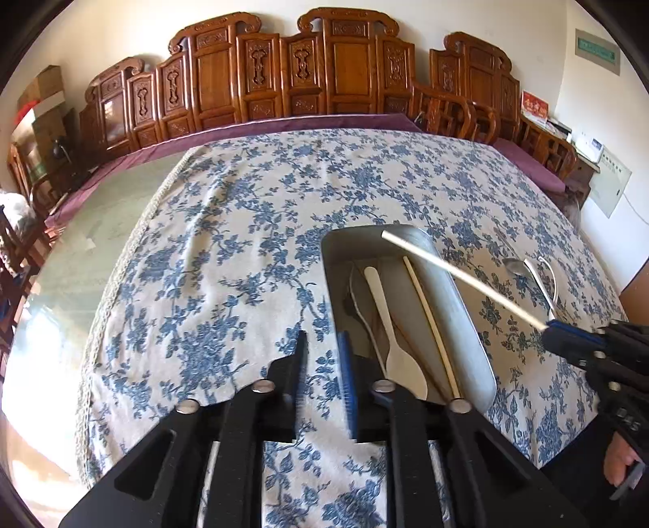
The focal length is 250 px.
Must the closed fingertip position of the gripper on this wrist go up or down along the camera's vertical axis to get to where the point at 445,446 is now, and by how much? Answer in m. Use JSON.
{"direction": "down", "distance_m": 0.019}

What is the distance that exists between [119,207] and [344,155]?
1.756ft

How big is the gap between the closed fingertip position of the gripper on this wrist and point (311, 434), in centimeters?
11.4

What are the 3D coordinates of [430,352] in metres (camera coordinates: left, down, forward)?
(-0.107, 0.077, 0.229)

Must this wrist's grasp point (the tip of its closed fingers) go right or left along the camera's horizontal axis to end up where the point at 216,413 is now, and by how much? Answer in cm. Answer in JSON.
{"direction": "left", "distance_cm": 3.7}

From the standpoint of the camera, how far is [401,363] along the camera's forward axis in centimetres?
21.4

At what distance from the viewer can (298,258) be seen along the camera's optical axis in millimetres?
308

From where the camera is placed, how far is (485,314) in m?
0.254

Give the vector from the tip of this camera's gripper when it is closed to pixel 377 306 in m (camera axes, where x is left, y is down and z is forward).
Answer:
(-0.055, -0.004, 0.120)

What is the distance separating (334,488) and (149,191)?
621 mm

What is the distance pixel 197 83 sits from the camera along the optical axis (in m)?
0.896

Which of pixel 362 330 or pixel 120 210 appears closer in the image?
pixel 362 330

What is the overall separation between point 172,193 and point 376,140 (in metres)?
0.498

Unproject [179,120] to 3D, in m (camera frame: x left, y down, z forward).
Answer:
(0.793, -0.857, 1.000)

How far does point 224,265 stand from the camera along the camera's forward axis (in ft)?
0.996

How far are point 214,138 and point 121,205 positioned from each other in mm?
690

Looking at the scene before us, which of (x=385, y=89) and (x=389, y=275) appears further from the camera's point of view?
(x=385, y=89)

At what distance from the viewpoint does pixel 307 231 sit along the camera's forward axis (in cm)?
34.0

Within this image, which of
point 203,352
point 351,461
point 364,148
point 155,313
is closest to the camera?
point 351,461

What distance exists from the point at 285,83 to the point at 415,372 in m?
1.336

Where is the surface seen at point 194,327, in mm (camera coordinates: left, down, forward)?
(143, 57, 246)

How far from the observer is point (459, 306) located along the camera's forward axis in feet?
0.674

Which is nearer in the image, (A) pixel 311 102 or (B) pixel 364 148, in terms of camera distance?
(B) pixel 364 148

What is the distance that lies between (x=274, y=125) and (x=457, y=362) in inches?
45.53

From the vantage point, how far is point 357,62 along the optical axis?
3.014ft

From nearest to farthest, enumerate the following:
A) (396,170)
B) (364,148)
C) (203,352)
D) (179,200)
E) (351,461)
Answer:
(351,461) → (203,352) → (179,200) → (396,170) → (364,148)

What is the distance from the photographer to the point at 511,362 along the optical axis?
0.698 ft
